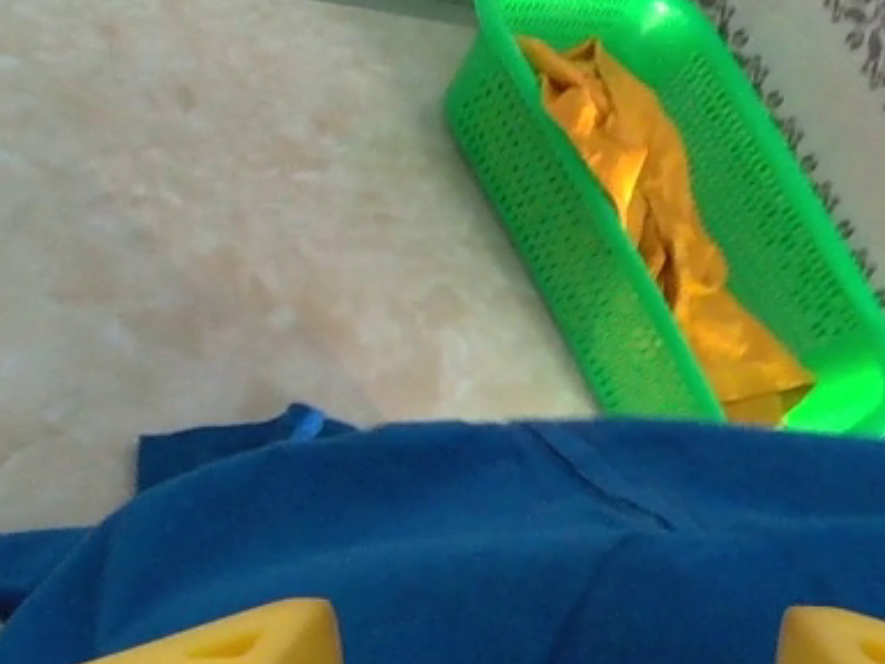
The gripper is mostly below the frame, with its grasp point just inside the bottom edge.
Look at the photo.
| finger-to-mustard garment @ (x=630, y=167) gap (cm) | 42.6 |
